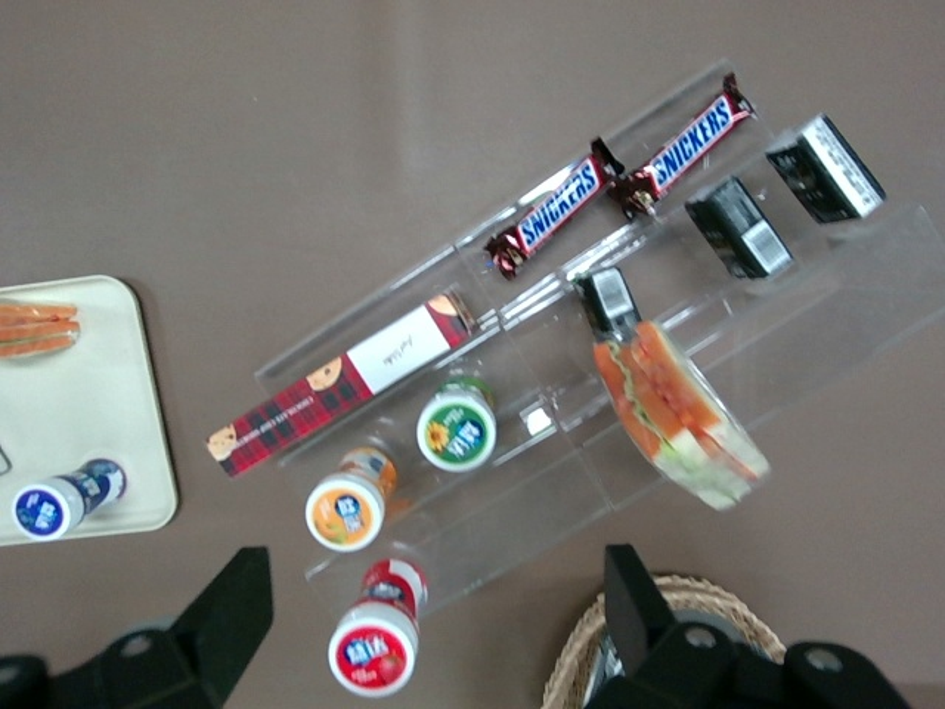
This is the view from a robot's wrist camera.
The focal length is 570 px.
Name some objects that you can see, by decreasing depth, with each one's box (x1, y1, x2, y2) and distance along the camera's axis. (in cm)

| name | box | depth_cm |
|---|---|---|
| white tray | [0, 275, 177, 545] | 58.4 |
| clear plastic tray | [257, 64, 945, 614] | 56.7 |
| wicker basket | [542, 575, 786, 709] | 56.5 |
| blue labeled bottle | [13, 459, 126, 541] | 51.1 |
| chocolate candy bar | [484, 139, 625, 279] | 50.5 |
| chocolate candy bar | [608, 74, 753, 216] | 49.3 |
| chocolate candy bar | [207, 292, 472, 476] | 46.1 |
| orange labeled bottle | [306, 446, 397, 552] | 41.1 |
| chocolate candy bar | [574, 267, 641, 341] | 40.9 |
| chocolate candy bar | [685, 177, 793, 279] | 39.7 |
| chocolate candy bar | [766, 114, 886, 223] | 39.3 |
| packaged sandwich | [576, 269, 769, 510] | 34.2 |

